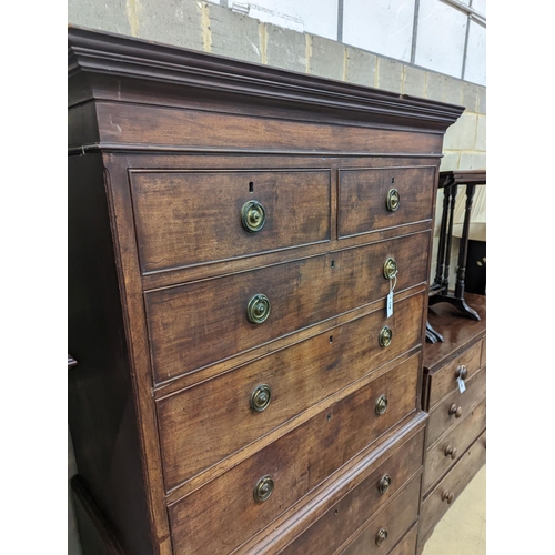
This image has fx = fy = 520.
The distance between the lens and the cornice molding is 112.8 centimeters.
